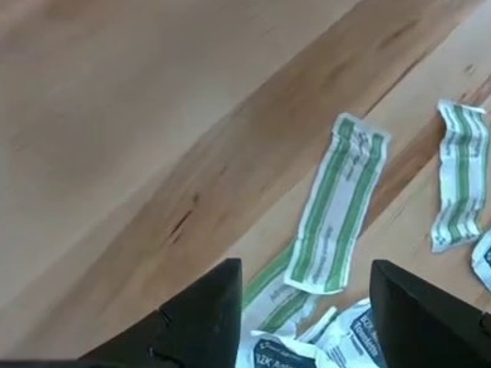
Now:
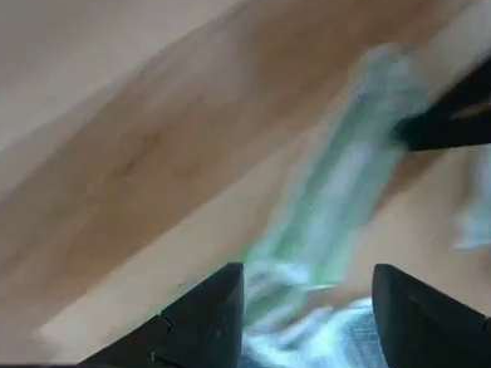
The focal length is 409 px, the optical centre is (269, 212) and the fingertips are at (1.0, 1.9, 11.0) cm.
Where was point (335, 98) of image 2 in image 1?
[323, 150]
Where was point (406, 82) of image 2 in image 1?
[369, 133]
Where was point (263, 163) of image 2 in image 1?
[277, 204]
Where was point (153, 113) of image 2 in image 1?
[195, 182]
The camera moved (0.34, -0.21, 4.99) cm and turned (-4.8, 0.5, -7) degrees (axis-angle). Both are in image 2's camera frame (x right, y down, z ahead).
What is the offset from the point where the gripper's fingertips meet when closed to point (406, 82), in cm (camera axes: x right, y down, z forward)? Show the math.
Match in image 1: (369, 133)
Lens distortion: small
Corrected for the turn = (369, 133) rotated by (4.8, -0.5, 7) degrees = (378, 110)
Parallax in x = 378 - 406 = -28 px
Pixels from centre = 378 - 269 = 109 px
Depth = (focal length * move right - pixels from centre * move ahead) / parallax = (409 * 0.34 - 109 * 4.99) / (-28) = (139.06 - 543.91) / (-28) = -404.85 / (-28) = 14.5 cm
Right of the camera = (x - centre x) * depth / focal length = (406 - 269) * 14.5 / 409 = 4.9 cm
Down from the camera = (y - centre y) * depth / focal length = (82 - 212) * 14.5 / 409 = -4.6 cm
From the fingertips = (right, down, depth) - fingertips = (4.9, -4.6, 14.5) - (1.0, 1.9, 11.0) = (3.9, -6.5, 3.5) cm
Is that point where the fingertips would close? no
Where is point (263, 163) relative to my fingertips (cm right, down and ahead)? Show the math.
Match in image 1: (277, 204)
Lens distortion: small, but there's too little parallax to triangulate reliably
Depth ≈ 13.0 cm
Right of the camera = (x - centre x) * depth / focal length = (263 - 269) * 13.0 / 409 = -0.2 cm
Down from the camera = (y - centre y) * depth / focal length = (163 - 212) * 13.0 / 409 = -1.6 cm
From the fingertips = (right, down, depth) - fingertips = (-0.2, -1.6, 13.0) - (1.0, 1.9, 11.0) = (-1.2, -3.5, 2.0) cm
Is that point where the fingertips would close? no
